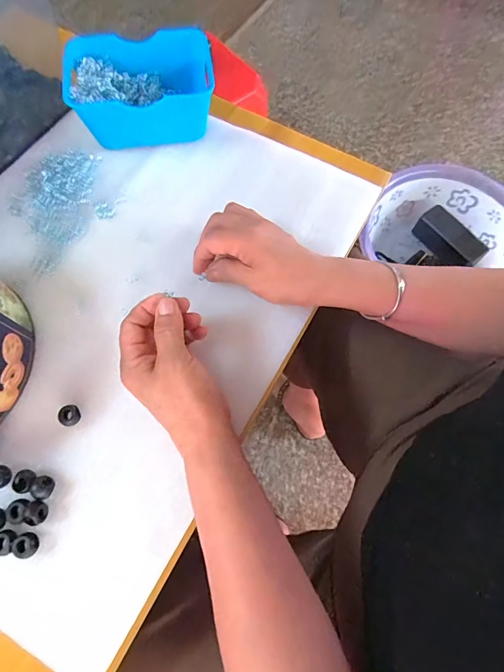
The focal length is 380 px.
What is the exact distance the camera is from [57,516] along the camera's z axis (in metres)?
0.307

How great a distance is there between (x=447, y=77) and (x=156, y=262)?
1.340 metres

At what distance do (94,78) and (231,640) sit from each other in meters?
0.516

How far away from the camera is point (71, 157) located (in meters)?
0.427

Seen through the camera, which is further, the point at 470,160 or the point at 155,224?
the point at 470,160

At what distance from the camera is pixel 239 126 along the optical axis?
1.496 ft

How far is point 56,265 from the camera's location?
15.00 inches

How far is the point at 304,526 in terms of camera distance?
776mm

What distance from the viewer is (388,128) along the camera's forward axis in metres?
1.168

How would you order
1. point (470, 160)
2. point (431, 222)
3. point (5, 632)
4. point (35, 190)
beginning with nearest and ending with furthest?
1. point (5, 632)
2. point (35, 190)
3. point (431, 222)
4. point (470, 160)

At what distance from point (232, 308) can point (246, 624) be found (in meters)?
0.253

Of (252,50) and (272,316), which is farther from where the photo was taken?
(252,50)

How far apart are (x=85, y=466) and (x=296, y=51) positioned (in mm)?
1416

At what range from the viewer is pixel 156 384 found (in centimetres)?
28.1

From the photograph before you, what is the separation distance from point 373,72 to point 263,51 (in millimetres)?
362

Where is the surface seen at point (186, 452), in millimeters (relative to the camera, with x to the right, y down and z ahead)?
(-48, 86, 282)

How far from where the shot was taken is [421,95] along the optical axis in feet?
3.907

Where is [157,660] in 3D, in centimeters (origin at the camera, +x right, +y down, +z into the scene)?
(-8.1, 27.8, 32.8)

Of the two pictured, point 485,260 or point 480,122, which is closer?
point 485,260

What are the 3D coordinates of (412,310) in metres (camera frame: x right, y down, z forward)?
(0.144, -0.023, 0.344)

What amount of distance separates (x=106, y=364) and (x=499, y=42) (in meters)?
1.712

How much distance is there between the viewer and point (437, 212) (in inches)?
27.98

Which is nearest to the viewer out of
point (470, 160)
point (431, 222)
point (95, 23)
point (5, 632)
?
point (5, 632)
